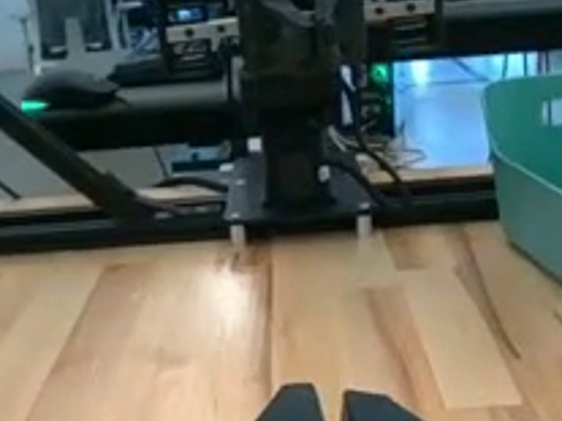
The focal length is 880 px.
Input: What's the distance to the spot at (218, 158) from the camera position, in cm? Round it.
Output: It's about 109 centimeters away.
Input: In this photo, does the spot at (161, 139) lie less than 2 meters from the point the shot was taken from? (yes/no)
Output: Yes
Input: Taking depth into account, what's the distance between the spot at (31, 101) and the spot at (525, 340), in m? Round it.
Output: About 0.74 meters.
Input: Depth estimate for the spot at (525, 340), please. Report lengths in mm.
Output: That's 532 millimeters.
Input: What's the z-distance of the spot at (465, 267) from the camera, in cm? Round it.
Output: 65 centimeters or so.
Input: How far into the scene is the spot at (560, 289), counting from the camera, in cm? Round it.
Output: The spot at (560, 289) sits about 60 centimeters away.
